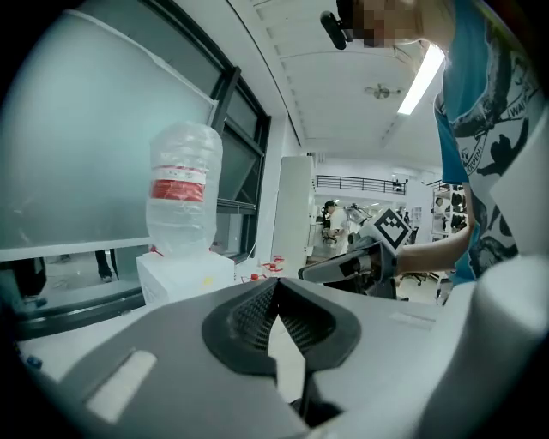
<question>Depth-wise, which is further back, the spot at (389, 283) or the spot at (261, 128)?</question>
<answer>the spot at (261, 128)</answer>
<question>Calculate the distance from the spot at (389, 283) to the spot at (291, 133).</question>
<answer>about 2.45 m</answer>
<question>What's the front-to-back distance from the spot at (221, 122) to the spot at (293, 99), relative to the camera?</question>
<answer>about 0.67 m</answer>
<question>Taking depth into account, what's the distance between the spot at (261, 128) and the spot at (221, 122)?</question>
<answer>about 1.02 m</answer>
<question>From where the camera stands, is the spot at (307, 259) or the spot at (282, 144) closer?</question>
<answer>the spot at (282, 144)</answer>
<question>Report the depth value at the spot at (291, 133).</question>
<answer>about 2.02 m</answer>
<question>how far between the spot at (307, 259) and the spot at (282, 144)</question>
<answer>about 2.11 m</answer>
